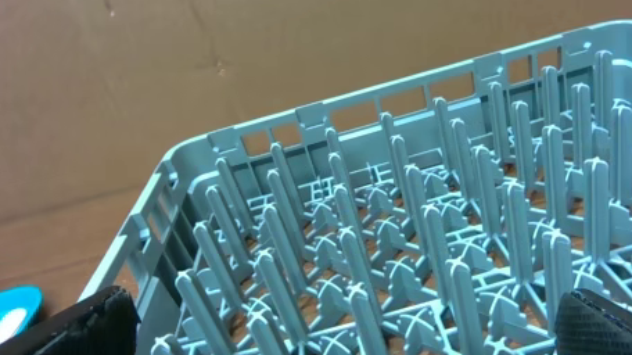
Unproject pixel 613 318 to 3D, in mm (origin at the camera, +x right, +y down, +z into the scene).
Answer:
(51, 24, 75)

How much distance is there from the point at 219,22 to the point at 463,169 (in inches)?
13.87

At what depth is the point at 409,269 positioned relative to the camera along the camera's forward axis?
31.0 centimetres

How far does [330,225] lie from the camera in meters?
0.420

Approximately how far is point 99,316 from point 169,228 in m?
0.324

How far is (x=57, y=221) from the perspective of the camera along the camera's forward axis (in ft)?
2.160

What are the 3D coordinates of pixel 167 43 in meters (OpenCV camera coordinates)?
(-0.188, -0.170, 0.572)

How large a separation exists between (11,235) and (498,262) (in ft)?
2.137

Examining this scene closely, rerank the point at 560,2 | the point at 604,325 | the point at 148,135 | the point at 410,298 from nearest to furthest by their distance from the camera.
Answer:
the point at 604,325
the point at 410,298
the point at 560,2
the point at 148,135

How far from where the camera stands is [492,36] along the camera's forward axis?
0.555 m

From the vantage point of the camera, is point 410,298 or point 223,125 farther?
point 223,125

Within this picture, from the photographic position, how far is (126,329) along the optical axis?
0.097 m

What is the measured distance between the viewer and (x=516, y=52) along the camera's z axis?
42.9 cm

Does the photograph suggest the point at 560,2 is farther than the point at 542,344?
Yes

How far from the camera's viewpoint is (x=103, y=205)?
655 mm

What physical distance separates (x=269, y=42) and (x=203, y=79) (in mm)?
103

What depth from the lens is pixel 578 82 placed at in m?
0.441

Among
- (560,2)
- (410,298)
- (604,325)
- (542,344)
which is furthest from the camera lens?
(560,2)

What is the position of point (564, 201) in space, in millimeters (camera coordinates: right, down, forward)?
(192, 19, 335)

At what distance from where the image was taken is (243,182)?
0.473 m

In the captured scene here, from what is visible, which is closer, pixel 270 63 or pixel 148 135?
pixel 270 63

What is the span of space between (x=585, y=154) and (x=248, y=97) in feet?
1.334
